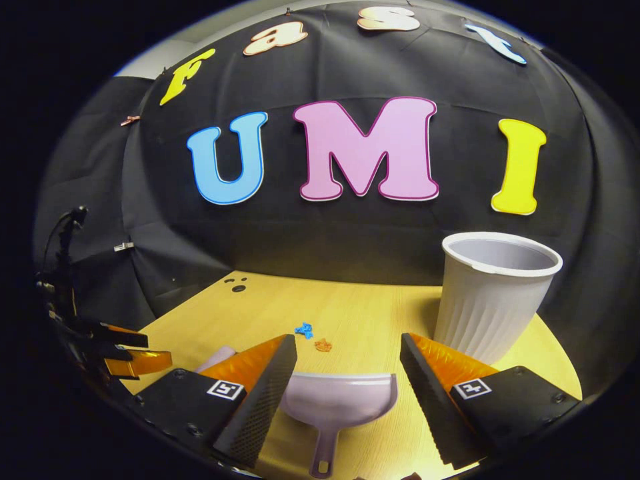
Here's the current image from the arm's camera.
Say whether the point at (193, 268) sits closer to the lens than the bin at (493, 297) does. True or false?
False.
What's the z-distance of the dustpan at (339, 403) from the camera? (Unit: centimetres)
25
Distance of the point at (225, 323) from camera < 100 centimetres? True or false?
True.
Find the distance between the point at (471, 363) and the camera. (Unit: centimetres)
8
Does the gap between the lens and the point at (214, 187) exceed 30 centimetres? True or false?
True.
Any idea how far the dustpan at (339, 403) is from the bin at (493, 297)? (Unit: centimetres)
31
